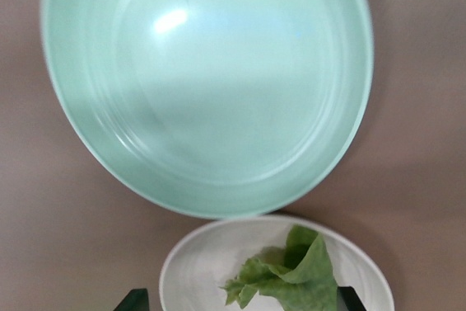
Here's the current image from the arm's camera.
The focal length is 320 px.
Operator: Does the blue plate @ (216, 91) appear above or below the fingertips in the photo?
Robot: Above.
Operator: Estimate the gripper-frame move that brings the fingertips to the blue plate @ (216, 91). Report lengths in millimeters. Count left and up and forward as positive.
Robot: 20, 108, 53
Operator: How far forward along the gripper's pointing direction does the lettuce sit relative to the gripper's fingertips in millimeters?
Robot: 74
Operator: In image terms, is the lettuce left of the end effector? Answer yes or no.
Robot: No.
